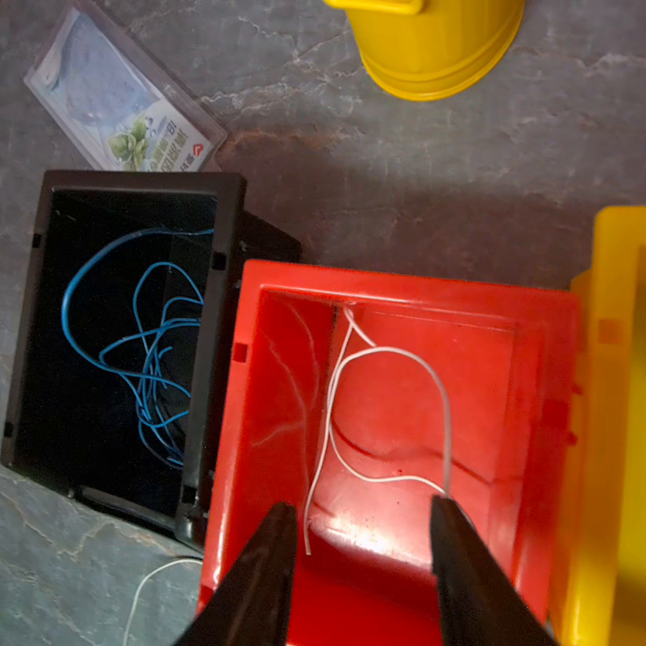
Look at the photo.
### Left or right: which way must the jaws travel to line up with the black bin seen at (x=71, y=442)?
Left.

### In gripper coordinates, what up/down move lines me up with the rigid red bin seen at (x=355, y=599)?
124 millimeters down.

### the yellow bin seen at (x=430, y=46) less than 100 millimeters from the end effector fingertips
No.

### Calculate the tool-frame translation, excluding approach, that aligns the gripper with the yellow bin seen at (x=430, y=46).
32 millimeters right / 117 millimeters up.

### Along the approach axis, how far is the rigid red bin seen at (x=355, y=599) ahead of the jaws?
47 millimeters.

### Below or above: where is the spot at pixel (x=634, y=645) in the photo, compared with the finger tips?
Below.

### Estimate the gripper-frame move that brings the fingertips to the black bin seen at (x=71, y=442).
164 millimeters left / 65 millimeters down / 90 millimeters forward.

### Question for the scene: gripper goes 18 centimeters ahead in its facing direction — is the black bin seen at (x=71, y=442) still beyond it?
No.

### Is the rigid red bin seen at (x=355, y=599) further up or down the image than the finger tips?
Down.

